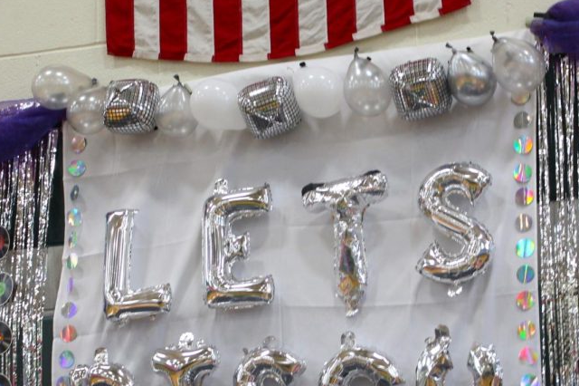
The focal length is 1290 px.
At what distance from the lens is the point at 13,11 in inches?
142

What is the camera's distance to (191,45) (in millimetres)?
3400

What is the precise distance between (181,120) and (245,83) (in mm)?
181

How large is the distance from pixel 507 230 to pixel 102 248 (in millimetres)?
1007

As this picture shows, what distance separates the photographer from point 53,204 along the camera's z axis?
3.34 metres

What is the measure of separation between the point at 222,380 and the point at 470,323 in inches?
23.8

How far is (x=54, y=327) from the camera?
10.5 ft

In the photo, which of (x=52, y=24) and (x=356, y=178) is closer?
(x=356, y=178)

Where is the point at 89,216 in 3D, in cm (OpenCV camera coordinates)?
(-50, 6, 325)

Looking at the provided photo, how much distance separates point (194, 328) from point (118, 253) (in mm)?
261

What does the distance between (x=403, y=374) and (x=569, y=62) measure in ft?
2.67

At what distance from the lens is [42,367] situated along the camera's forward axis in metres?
3.21

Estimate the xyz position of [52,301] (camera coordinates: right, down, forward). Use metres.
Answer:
(-0.60, 0.27, 3.29)

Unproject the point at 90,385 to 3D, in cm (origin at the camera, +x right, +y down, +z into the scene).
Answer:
(-47, 46, 308)

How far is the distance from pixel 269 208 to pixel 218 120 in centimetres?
25

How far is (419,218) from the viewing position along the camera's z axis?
9.75 feet

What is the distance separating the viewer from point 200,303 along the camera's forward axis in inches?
122

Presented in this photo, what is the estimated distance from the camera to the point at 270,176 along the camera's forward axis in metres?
3.13

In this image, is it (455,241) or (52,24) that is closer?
(455,241)

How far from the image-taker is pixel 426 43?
3225 millimetres
